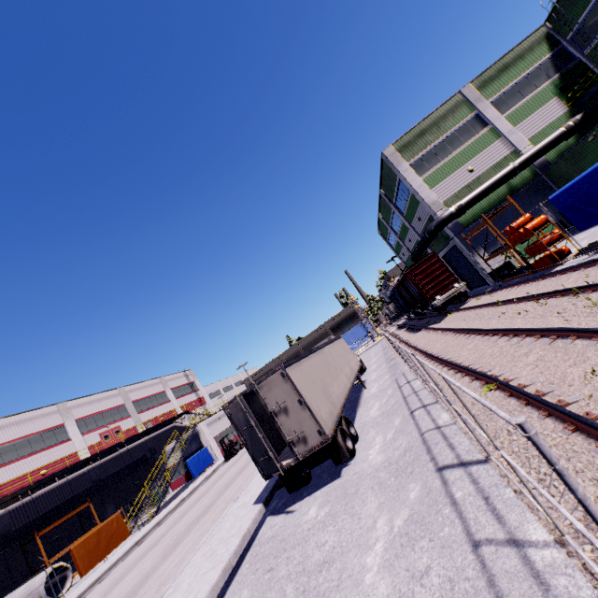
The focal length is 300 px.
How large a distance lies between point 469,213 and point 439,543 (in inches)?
1038

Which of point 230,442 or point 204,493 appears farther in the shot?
point 230,442

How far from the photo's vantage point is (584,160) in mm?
20359

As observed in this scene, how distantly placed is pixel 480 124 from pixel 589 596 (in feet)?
104

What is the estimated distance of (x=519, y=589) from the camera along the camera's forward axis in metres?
3.14

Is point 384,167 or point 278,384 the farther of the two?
point 384,167

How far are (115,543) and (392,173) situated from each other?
3758 centimetres

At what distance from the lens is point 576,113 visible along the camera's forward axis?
23.8 m

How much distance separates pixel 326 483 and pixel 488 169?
89.3 ft

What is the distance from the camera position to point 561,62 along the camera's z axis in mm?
24469

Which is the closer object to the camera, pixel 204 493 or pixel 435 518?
pixel 435 518

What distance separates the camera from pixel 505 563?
3.46m

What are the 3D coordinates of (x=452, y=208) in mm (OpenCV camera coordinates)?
(12418, -7285, 24156)

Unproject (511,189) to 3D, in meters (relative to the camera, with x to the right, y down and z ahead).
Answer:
(17.43, -9.00, 24.52)

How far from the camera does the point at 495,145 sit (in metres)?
25.0

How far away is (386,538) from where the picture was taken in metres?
5.47

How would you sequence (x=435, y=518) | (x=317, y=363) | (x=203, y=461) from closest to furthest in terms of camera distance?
(x=435, y=518), (x=317, y=363), (x=203, y=461)

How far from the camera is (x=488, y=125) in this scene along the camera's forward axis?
25.3 m

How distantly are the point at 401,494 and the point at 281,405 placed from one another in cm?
453

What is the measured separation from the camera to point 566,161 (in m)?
21.6

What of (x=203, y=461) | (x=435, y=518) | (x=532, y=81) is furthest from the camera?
(x=203, y=461)

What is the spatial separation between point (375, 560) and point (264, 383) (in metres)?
5.74

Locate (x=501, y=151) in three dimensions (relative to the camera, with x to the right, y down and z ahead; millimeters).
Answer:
(16851, -12259, 24906)
